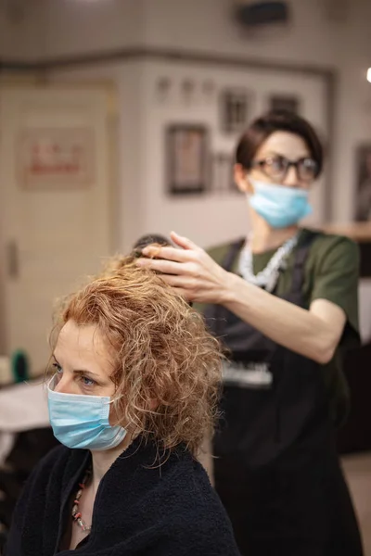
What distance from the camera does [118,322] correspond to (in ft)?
3.85

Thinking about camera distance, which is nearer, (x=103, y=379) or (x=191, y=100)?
(x=103, y=379)

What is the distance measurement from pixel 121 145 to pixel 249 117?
109 centimetres

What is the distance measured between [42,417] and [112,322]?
4.08 ft

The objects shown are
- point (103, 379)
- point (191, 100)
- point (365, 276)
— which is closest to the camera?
point (103, 379)

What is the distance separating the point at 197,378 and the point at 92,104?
3632 millimetres

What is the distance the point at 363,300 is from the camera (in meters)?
3.95

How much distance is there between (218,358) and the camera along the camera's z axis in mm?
1335

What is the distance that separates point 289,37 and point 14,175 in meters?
2.34

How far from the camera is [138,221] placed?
4473mm

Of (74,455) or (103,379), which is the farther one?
(74,455)

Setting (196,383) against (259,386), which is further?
(259,386)

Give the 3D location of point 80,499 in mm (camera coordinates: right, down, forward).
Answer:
(-203, 427, 1327)

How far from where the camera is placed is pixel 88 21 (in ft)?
15.0

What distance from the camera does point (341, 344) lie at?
1666 millimetres

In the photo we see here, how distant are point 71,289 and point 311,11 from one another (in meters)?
4.62

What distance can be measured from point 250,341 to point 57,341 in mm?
684

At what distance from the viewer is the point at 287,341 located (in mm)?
1515

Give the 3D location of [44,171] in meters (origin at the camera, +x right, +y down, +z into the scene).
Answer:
(-0.95, -0.72, 4.64)

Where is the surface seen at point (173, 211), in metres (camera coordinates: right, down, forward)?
(-0.08, -0.45, 4.63)

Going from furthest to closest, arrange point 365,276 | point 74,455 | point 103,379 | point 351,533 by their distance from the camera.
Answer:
point 365,276 → point 351,533 → point 74,455 → point 103,379

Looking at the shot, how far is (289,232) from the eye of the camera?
6.20 feet

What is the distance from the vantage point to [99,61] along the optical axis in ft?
15.0
